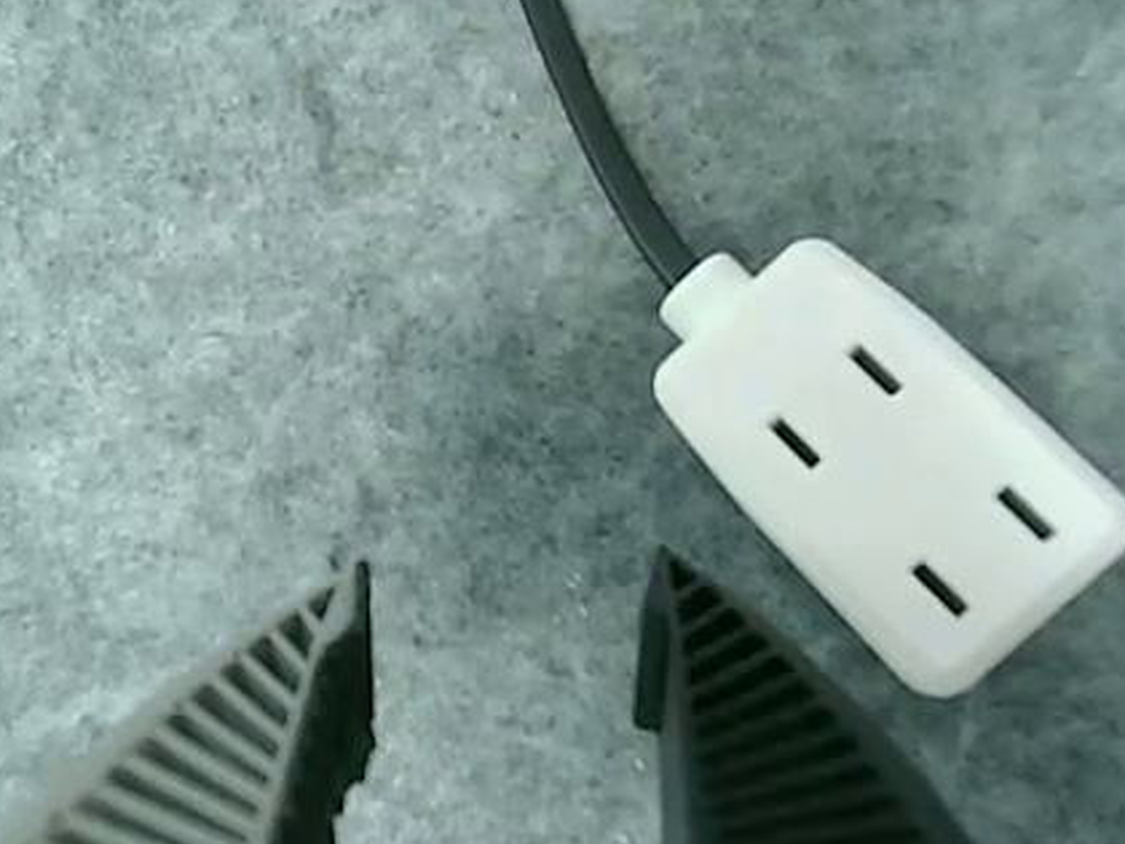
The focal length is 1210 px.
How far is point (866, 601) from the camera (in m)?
0.131
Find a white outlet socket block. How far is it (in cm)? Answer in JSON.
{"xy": [944, 521], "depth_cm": 12.9}
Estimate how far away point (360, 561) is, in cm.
15.3
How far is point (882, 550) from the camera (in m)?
0.130
